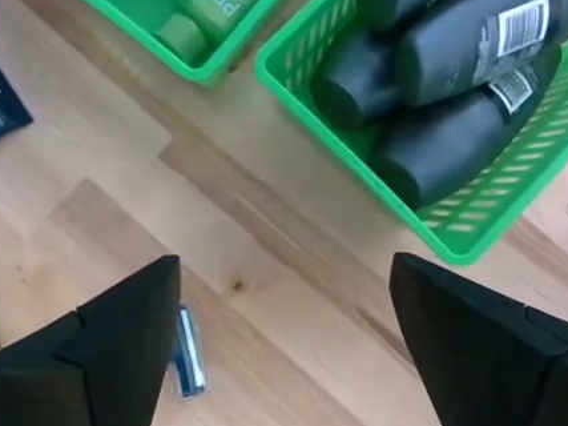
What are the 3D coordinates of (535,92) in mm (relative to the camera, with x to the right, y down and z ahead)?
(113, -54, 201)

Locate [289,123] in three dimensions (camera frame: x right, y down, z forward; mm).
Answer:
(2, -46, 221)

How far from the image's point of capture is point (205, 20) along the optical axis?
0.194 m

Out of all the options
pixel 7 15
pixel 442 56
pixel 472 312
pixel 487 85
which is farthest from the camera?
pixel 7 15

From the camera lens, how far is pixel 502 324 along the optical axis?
7.1 centimetres

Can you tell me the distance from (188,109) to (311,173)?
0.071 metres

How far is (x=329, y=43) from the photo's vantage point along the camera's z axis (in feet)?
0.658

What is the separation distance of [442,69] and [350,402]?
0.156 meters

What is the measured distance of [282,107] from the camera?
221mm

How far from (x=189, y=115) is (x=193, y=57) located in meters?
0.031

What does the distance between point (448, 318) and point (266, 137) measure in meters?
0.153

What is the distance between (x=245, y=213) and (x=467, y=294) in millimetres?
144

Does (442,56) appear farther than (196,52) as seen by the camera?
No

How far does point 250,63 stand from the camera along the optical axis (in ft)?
0.727

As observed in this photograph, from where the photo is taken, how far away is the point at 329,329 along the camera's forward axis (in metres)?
0.216

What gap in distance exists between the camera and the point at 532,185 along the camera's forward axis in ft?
0.555

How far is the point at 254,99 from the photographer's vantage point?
22.0cm

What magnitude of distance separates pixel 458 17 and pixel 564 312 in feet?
0.523

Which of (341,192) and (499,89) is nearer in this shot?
(499,89)

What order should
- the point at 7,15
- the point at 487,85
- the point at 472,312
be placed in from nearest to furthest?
the point at 472,312, the point at 487,85, the point at 7,15

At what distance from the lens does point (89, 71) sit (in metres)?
0.214

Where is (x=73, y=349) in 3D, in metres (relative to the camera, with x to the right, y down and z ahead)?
(-0.030, 0.020, 0.060)

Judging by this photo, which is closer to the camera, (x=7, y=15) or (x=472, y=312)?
(x=472, y=312)
